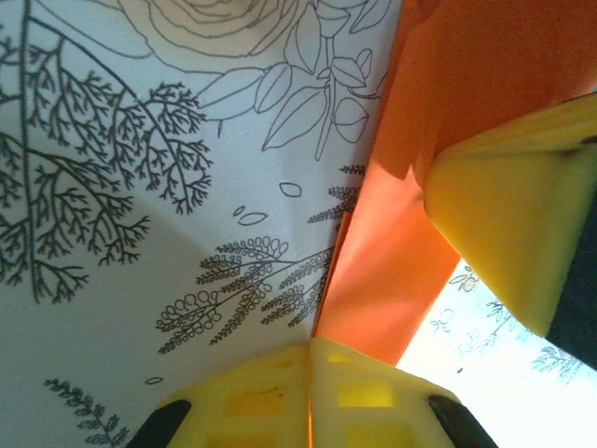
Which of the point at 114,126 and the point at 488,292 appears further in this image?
the point at 488,292

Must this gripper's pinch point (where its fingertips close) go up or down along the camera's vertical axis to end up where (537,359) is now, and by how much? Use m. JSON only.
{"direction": "down", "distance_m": 0.023}

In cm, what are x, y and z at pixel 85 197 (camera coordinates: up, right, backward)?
(0.5, -3.7, -6.1)

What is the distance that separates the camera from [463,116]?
0.092 m

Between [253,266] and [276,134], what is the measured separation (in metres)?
0.028

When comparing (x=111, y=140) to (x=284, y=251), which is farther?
(x=284, y=251)

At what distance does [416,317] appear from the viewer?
10.8cm

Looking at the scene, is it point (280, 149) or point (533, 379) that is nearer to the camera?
point (280, 149)

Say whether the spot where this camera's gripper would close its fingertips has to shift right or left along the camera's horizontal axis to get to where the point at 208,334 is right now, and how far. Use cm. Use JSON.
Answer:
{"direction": "left", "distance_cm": 2.2}

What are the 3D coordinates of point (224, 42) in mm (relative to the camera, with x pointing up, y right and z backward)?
(33, -14, -65)

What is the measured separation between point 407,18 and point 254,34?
0.119ft

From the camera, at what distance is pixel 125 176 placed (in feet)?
0.207

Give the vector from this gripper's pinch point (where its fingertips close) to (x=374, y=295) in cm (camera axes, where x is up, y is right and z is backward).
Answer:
(1.5, 1.8, -0.3)

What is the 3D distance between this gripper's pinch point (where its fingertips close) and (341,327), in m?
0.012

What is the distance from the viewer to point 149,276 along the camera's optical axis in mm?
69

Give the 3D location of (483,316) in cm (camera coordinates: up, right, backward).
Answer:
(-3.2, 6.3, -12.6)

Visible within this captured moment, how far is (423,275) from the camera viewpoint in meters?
0.104

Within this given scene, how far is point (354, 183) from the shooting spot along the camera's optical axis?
0.281ft

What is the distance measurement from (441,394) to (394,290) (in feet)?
0.125

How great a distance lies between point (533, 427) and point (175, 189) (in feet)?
0.640

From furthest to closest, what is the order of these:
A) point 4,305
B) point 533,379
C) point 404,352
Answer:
point 533,379 → point 404,352 → point 4,305

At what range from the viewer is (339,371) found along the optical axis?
73 mm

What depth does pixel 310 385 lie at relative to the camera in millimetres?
69

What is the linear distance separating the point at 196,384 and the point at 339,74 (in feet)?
0.239

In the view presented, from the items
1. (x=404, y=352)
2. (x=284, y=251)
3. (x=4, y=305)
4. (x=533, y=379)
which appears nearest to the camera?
(x=4, y=305)

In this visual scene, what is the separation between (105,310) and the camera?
0.221 ft
